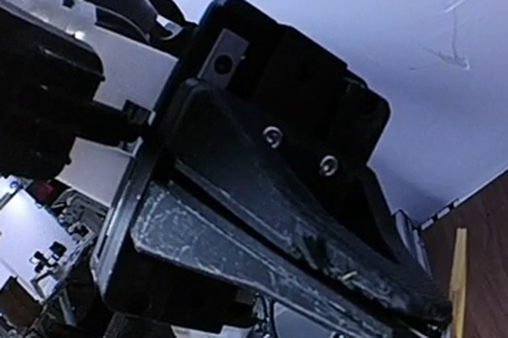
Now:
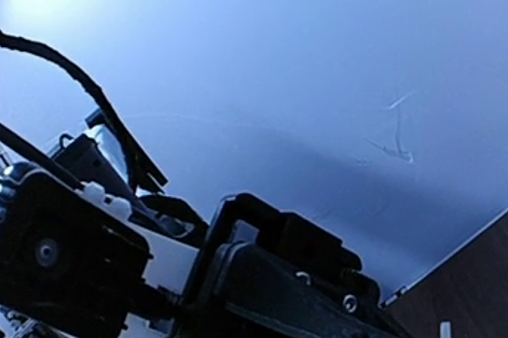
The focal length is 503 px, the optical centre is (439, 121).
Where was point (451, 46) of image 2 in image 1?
out of view
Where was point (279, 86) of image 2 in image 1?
out of view
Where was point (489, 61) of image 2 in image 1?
out of view
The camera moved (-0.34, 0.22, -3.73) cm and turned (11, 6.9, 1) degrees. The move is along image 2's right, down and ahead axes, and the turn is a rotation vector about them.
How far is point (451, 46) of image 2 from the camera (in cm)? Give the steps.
Match in image 1: out of view, so can't triangulate
Depth by eye ≈ 72.2 cm
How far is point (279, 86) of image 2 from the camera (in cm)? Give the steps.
Match in image 1: out of view, so can't triangulate
Depth by eye ≈ 66.4 cm
